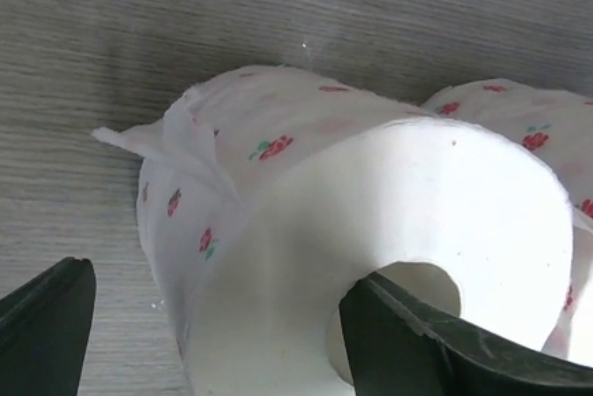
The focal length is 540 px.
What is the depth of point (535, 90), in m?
0.221
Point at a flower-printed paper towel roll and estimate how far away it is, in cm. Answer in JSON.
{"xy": [293, 183], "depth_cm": 11.2}
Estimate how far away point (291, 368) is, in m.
0.130
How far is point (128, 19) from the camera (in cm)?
20.0
